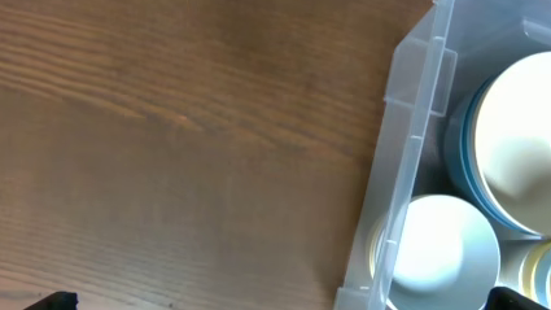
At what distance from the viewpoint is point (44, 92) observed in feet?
1.32

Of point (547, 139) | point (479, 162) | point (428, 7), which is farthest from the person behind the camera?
point (428, 7)

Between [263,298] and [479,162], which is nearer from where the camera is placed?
[479,162]

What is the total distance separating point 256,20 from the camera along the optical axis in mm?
448

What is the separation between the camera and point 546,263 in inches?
13.74

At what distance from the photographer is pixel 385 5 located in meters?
0.48

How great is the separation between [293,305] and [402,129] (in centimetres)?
21.4

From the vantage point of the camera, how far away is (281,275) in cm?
43.3

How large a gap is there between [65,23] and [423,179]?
1.312 feet

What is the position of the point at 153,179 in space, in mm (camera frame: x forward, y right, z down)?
(417, -121, 25)

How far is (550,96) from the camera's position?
0.41 meters

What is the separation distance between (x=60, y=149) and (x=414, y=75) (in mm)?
333

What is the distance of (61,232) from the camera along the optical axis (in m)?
0.40

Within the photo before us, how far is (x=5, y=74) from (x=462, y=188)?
0.45m

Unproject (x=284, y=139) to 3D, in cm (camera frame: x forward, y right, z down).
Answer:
(44.4, 0.9, -1.6)

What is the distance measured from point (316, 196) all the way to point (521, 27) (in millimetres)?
254

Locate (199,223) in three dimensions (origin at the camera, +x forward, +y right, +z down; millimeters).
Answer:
(421, -77, 69)

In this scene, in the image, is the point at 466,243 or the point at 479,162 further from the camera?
the point at 466,243

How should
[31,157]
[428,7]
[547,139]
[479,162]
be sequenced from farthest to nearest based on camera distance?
1. [428,7]
2. [547,139]
3. [31,157]
4. [479,162]

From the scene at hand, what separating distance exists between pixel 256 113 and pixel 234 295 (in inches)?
7.35

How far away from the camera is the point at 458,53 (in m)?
0.47

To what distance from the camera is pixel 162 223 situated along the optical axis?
1.361ft

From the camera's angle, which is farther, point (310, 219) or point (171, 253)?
point (310, 219)
